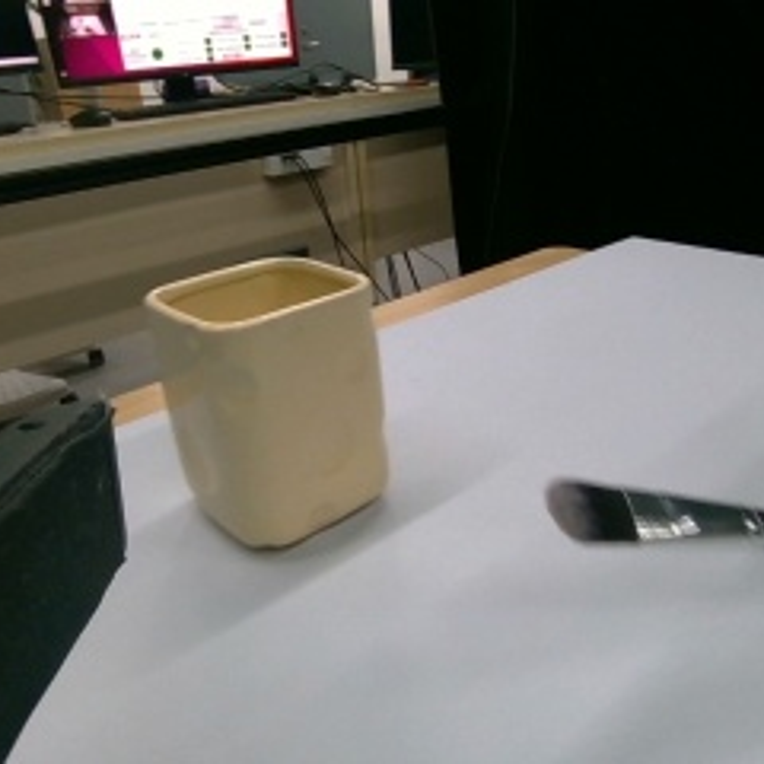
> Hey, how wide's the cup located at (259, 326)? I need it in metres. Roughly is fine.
0.09
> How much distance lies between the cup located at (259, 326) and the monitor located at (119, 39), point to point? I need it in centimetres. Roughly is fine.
170
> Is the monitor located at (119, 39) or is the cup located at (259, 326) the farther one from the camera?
monitor
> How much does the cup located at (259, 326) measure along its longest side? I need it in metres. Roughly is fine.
0.13
